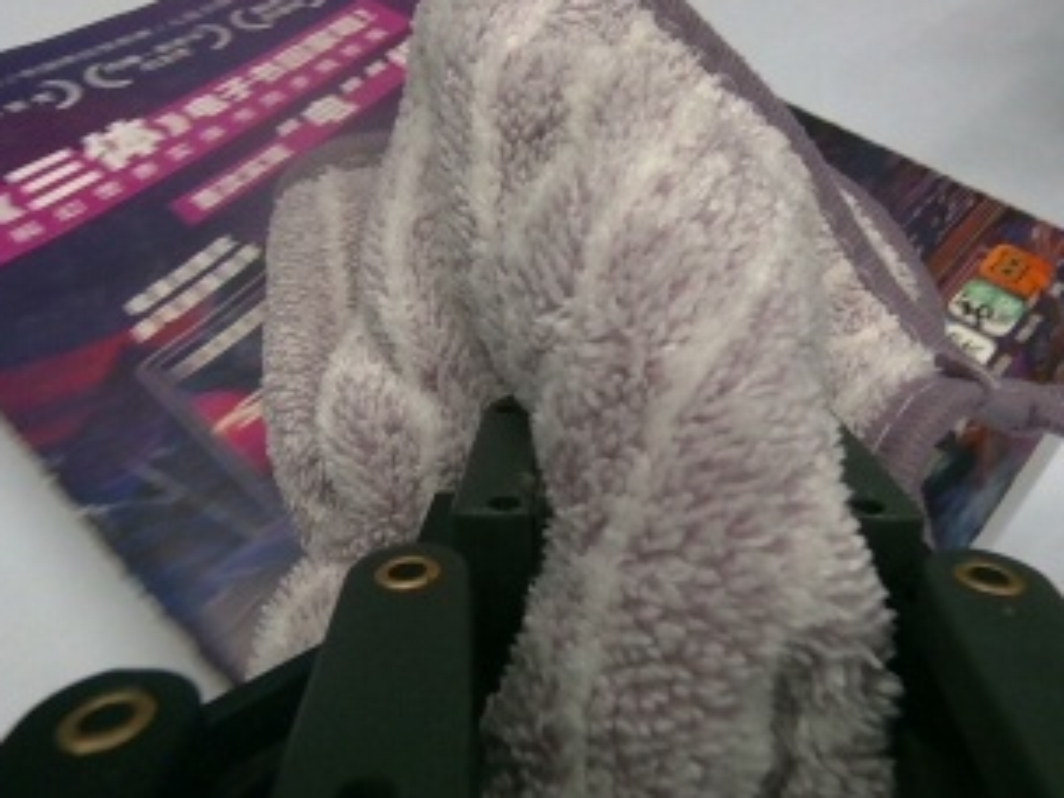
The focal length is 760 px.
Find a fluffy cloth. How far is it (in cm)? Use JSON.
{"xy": [600, 250], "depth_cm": 7.6}
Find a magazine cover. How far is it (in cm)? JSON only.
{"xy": [61, 169], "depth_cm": 18.1}
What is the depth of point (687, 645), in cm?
6.3
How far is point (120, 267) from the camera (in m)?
0.163
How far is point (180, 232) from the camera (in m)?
0.169
